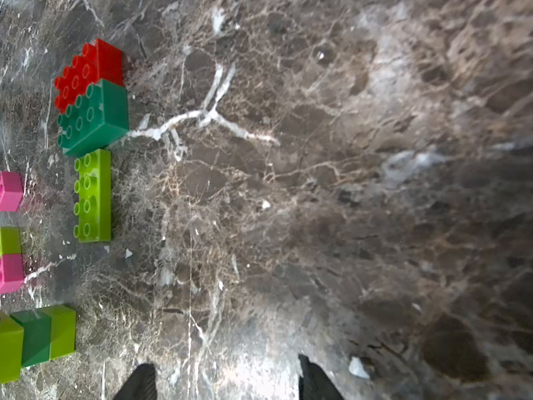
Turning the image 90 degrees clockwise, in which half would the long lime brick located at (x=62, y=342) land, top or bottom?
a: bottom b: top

b: top

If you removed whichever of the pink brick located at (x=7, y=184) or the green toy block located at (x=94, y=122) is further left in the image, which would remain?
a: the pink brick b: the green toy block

b: the green toy block

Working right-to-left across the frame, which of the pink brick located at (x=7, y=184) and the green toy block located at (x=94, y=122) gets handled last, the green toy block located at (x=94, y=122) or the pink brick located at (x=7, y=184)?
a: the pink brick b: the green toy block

a: the pink brick

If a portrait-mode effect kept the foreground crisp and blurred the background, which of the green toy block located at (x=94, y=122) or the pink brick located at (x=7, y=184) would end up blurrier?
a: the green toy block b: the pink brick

b: the pink brick

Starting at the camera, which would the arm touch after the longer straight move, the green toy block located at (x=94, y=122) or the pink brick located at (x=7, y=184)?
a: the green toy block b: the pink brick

b: the pink brick

